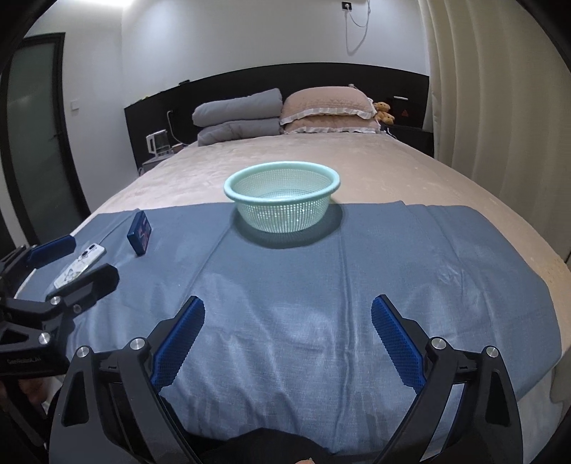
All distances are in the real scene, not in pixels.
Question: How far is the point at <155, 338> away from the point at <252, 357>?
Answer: 15 cm.

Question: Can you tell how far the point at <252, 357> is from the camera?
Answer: 19 cm.

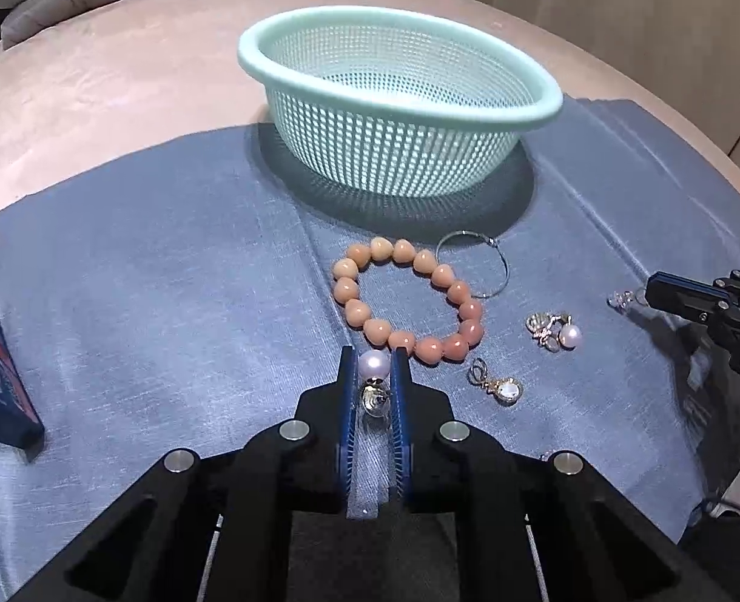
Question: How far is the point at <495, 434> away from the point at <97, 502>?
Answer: 17 cm.

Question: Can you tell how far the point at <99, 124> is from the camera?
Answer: 23 cm.

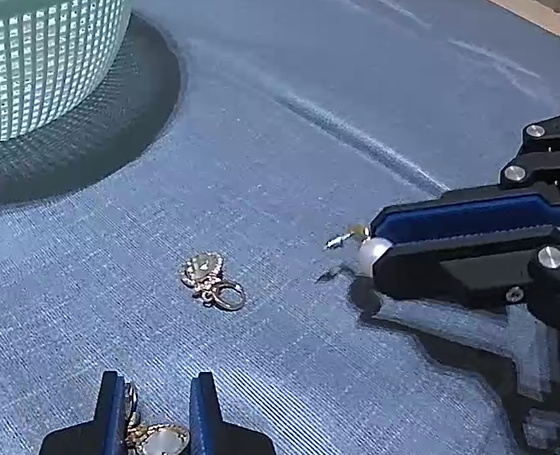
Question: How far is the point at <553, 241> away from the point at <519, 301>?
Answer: 2 cm.

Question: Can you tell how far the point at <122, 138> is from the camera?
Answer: 20 cm.

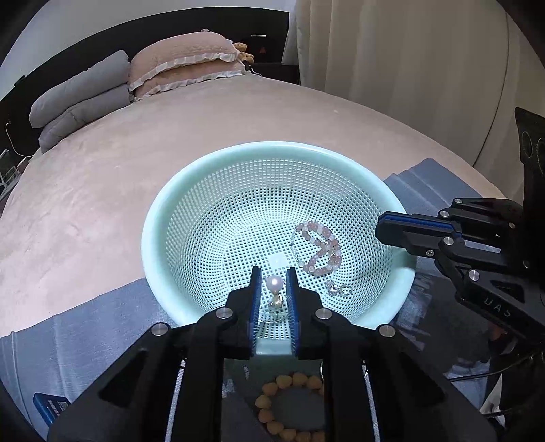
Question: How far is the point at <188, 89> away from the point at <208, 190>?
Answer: 93 cm.

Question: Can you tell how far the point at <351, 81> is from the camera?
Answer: 106 cm.

